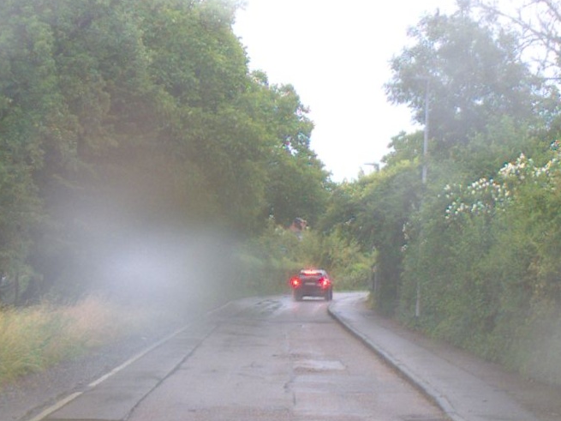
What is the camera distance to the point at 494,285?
76.4 ft

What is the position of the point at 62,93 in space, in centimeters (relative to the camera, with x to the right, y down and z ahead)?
(-459, -234, 2948)

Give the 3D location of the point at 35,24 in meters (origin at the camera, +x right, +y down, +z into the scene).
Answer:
(-4.74, -3.42, 27.11)

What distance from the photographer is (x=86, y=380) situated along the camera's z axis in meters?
20.8

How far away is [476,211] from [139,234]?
15739 mm

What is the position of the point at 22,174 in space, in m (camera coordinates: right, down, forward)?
(-6.22, -0.81, 33.62)

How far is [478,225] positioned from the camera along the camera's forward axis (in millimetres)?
25774

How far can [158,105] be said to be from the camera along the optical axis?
39.8m

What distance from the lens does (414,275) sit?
3693 cm

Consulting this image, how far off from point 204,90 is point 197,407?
27.4 metres

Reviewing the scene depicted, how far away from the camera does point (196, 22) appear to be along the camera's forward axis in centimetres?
4353

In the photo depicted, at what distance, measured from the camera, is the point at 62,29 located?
28443mm

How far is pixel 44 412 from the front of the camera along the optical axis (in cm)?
1646

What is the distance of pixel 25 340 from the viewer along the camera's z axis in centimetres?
2123
